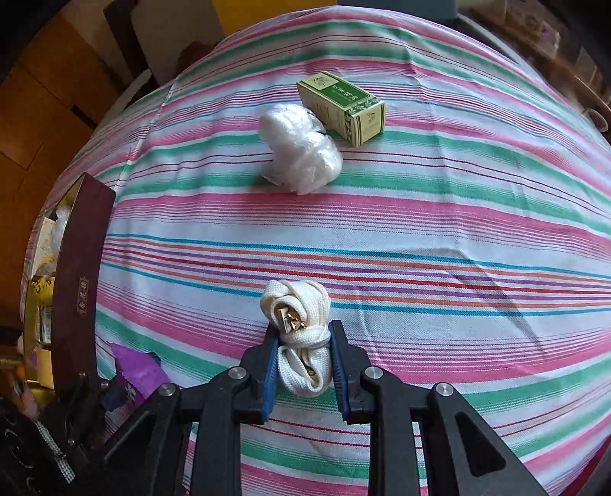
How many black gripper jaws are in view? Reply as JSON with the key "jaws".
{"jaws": 2}
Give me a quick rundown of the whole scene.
A black two-finger gripper is at a bundled white cord or strap with a gold-colored metal piece, over a table with a multicolored cloth. A small green and cream box and a crumpled clear-white plastic bundle sit further back. On the left there's a dark open box with assorted items in it, and something purple next to it.
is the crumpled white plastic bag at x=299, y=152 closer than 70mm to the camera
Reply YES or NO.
NO
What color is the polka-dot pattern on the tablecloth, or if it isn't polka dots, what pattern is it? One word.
Stripes
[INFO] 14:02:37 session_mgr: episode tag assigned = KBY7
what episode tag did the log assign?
Episode tag KBY7
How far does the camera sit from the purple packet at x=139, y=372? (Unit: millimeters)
104mm
